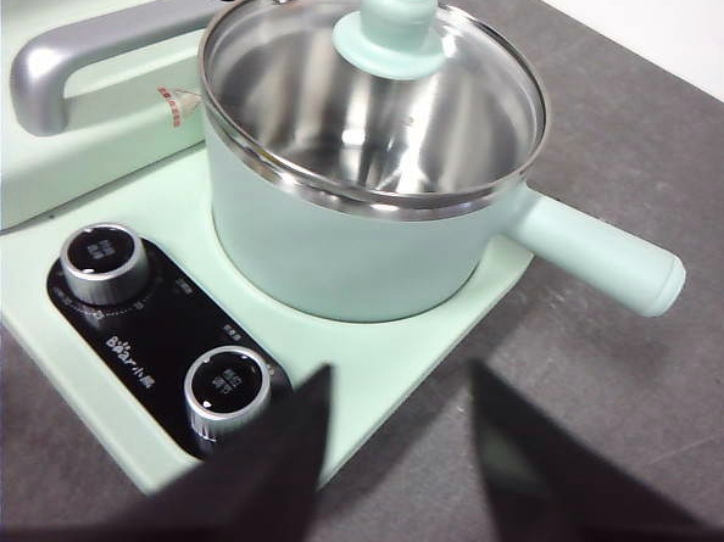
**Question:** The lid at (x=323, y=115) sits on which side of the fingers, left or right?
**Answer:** left

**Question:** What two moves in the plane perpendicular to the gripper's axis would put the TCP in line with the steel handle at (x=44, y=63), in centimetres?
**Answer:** left 16 centimetres and up 6 centimetres

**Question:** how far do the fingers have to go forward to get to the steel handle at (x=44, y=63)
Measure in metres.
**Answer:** 0.15 metres

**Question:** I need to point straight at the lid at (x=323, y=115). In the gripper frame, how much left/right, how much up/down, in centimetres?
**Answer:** left 4 centimetres and up 4 centimetres

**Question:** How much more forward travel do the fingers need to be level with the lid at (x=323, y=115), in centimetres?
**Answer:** 17 centimetres

